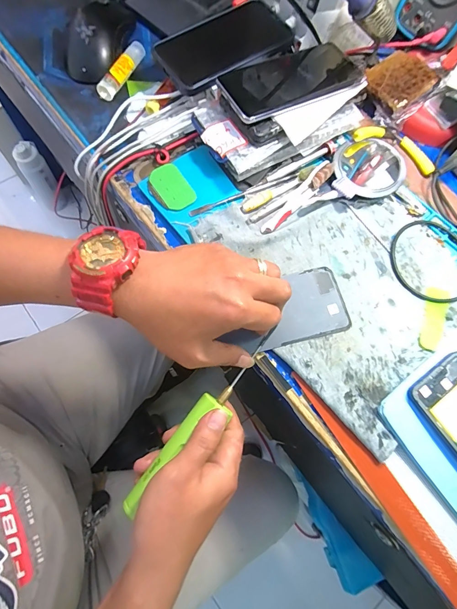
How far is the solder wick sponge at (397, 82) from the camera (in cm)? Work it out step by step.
Edge pixels: (373, 97), (427, 63)
Physical size parallel to the image plane ≈ 7.8 cm
Apparent size = √((427 − 373)² + (97 − 63)²) = 64 px
Focal length ≈ 340 px
Distance = focal length × physical size / apparent size = 340 × 7.8 / 64 = 41.4 cm
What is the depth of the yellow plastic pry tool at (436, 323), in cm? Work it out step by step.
Edge pixels: (439, 288), (429, 351)
Physical size parallel to the image plane ≈ 6.5 cm
Apparent size = √((439 − 429)² + (351 − 288)²) = 64 px
Distance = focal length × physical size / apparent size = 340 × 6.5 / 64 = 34.5 cm
